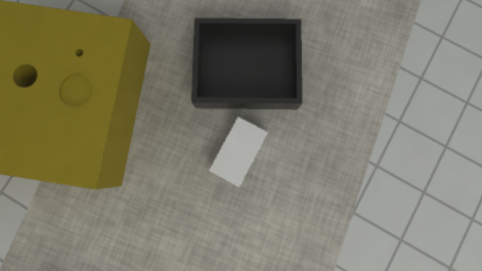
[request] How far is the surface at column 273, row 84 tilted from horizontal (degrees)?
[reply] 0
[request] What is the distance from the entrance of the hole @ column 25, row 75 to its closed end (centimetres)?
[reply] 3.2
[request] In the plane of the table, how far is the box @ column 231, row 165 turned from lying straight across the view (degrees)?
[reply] 62
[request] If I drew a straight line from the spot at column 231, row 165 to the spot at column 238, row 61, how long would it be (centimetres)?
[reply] 11.6
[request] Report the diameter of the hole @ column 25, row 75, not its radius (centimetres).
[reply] 2.3
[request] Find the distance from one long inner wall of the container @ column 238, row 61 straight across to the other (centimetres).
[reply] 8.0
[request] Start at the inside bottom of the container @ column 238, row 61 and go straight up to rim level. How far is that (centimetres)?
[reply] 3.1
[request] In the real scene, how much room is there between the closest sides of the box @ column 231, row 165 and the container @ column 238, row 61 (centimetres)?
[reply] 1.1
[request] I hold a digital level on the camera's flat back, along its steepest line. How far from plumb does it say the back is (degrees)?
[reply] 85
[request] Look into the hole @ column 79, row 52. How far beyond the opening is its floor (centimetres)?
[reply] 0.8
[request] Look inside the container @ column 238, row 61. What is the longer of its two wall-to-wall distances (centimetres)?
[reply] 10.1
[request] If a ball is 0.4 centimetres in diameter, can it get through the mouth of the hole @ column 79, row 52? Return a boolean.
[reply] True
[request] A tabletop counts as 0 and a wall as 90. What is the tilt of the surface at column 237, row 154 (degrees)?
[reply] 0
